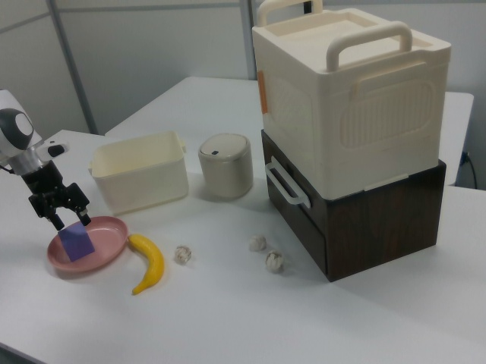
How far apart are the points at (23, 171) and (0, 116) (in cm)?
15.6
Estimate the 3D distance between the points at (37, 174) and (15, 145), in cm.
12.4
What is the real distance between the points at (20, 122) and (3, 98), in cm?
7.8
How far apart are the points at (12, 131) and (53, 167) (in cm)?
16.5
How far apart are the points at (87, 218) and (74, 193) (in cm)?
7.4
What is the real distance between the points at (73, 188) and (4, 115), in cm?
22.0
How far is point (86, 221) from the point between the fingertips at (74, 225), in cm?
5.4
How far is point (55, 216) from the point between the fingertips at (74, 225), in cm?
5.5
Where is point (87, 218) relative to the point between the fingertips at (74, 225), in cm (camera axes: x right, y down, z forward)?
4.3, -1.9, -3.0
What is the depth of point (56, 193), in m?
1.054
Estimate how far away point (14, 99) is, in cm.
98.6
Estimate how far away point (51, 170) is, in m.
1.037
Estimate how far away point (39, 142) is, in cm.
101.7
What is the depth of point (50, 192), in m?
1.059
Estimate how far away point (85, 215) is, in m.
1.074
